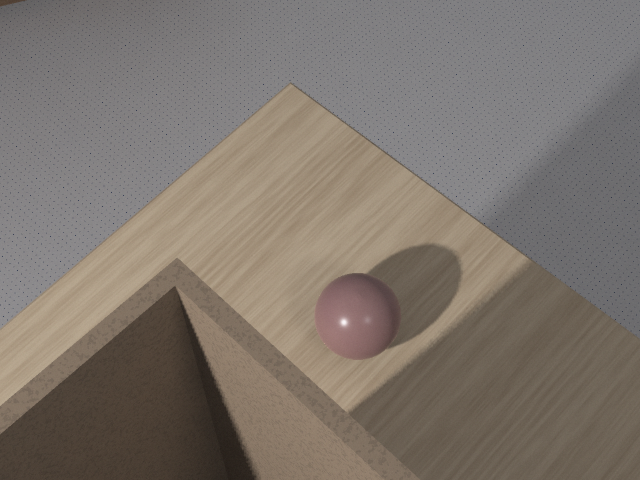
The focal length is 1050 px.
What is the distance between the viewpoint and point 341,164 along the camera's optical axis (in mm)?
549

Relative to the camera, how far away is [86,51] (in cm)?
164.6

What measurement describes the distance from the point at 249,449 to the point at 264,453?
1.5 cm

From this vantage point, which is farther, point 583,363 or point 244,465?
point 583,363

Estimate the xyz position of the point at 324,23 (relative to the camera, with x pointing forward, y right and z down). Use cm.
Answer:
(167.0, 0.7, -34.3)

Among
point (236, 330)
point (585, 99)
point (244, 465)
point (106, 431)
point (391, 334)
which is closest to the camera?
point (236, 330)

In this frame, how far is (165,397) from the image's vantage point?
1.008 feet

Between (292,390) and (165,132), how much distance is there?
1.348m

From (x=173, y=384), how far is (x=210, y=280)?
21.1cm

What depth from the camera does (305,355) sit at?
1.624 ft

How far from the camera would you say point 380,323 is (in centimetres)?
46.5

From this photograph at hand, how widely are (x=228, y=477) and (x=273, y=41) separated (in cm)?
131.4

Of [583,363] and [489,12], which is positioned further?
[489,12]

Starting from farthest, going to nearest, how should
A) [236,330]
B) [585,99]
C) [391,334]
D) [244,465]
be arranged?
[585,99], [391,334], [244,465], [236,330]

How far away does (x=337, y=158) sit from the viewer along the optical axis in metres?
0.551

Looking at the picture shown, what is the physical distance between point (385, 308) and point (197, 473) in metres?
0.130

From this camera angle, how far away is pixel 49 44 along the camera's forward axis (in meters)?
1.653

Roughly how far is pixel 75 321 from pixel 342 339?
133 millimetres

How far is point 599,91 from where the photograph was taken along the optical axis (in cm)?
159.9

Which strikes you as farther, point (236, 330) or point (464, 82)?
point (464, 82)

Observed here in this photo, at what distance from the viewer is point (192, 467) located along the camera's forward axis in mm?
365

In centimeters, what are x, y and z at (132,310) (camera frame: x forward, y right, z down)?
(26.2, -4.7, 1.8)

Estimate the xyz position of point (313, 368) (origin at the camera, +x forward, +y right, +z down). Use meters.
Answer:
(0.492, -0.003, 0.060)
